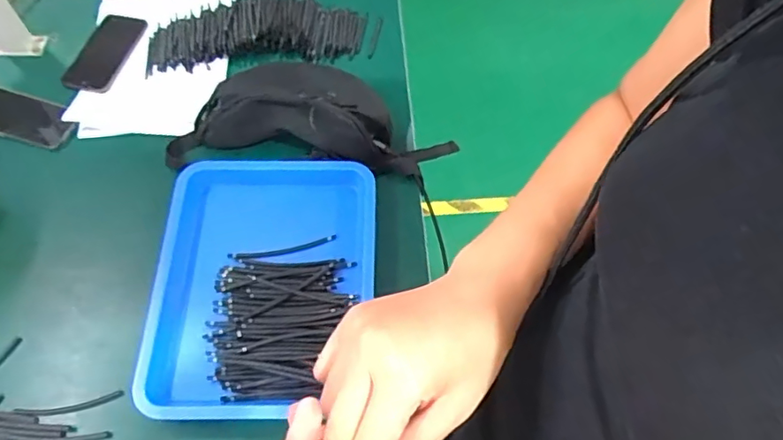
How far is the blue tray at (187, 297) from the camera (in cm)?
68.7
